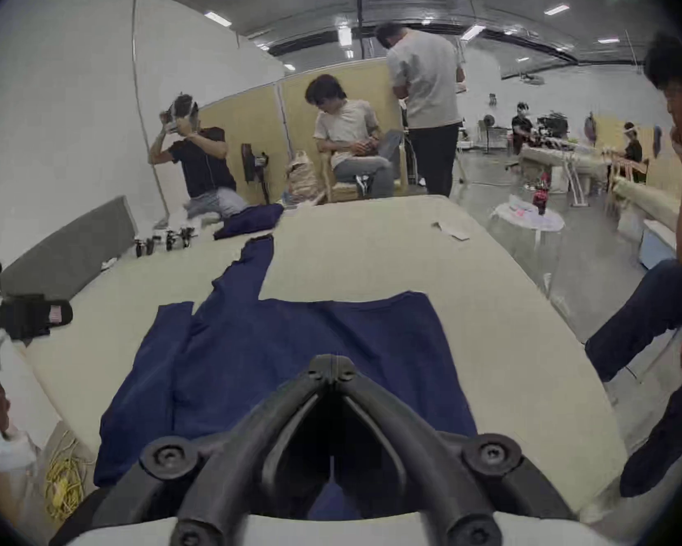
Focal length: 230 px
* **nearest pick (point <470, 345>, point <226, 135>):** point <470, 345>
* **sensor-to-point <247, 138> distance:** 1.76m
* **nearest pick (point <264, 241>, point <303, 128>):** point <264, 241>
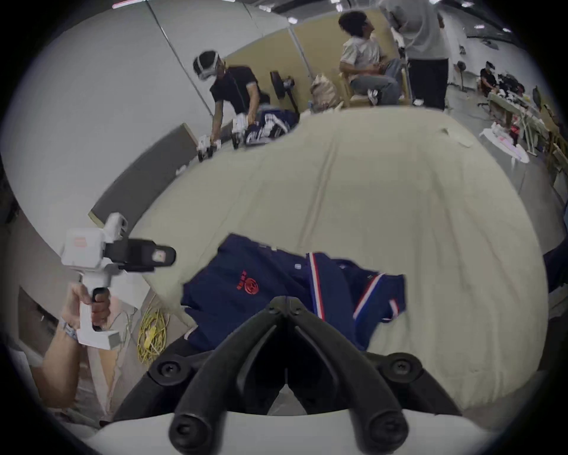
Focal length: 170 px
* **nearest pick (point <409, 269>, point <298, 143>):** point <409, 269>
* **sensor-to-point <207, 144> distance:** 1.10m
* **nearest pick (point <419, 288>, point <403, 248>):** point <419, 288>
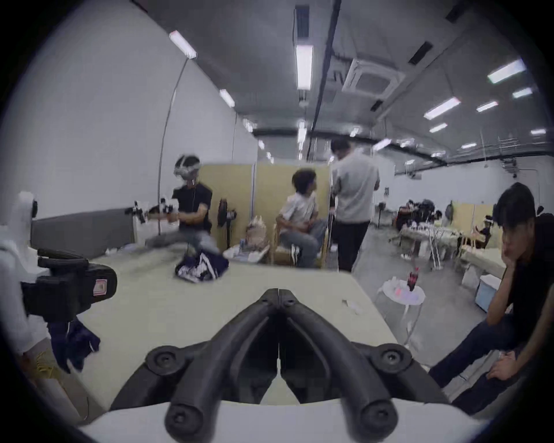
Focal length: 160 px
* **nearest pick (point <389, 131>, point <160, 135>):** point <160, 135>
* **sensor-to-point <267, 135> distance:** 6.23m
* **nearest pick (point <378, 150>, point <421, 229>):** point <421, 229>
